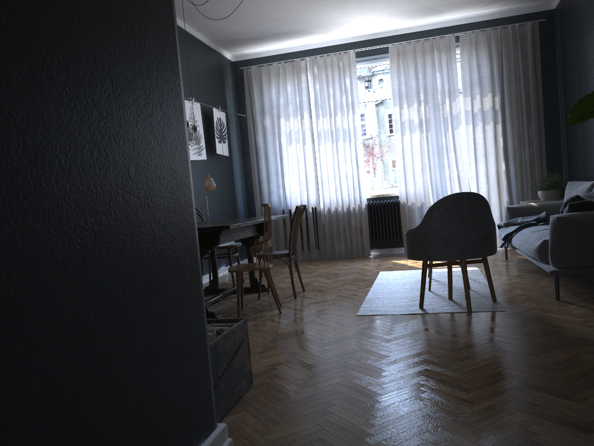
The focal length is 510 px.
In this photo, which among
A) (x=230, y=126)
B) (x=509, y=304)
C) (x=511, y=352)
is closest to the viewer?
(x=511, y=352)

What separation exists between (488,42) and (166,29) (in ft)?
19.1

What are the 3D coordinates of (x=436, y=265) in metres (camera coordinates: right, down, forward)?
(1.00, 0.24, 3.69)

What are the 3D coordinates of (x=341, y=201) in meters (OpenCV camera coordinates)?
(0.61, -0.41, 7.09)

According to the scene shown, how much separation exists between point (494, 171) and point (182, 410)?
233 inches

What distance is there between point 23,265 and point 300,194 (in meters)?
6.26

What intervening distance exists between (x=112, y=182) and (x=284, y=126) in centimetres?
606

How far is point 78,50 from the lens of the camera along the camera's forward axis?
1230 mm

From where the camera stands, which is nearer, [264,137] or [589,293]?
[589,293]

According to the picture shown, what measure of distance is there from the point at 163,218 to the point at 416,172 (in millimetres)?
5623

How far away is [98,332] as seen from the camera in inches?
48.4

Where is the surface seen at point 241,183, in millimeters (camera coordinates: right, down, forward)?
(-807, -698, 7490)

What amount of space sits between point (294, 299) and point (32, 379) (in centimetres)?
351

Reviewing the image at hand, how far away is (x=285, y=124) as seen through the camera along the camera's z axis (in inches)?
284

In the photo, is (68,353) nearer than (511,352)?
Yes

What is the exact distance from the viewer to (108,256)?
1287 mm

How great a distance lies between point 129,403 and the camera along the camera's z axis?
1.33m

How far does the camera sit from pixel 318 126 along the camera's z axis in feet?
23.1

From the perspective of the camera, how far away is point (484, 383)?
2205 millimetres

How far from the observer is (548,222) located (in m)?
4.77

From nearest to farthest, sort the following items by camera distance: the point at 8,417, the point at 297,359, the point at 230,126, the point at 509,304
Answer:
the point at 8,417, the point at 297,359, the point at 509,304, the point at 230,126

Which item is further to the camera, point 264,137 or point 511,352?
point 264,137

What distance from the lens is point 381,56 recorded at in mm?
7052
